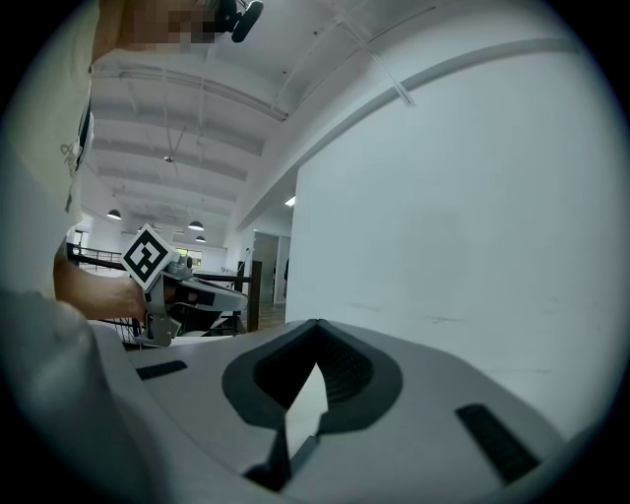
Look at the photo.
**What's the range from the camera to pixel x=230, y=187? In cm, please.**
About 421 cm

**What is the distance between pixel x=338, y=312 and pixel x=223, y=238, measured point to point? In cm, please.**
About 565 cm

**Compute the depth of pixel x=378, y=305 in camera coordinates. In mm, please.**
About 533 mm

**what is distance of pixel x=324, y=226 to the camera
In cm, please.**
About 86 cm

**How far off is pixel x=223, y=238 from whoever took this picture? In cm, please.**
About 503 cm

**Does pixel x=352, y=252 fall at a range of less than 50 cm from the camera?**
No

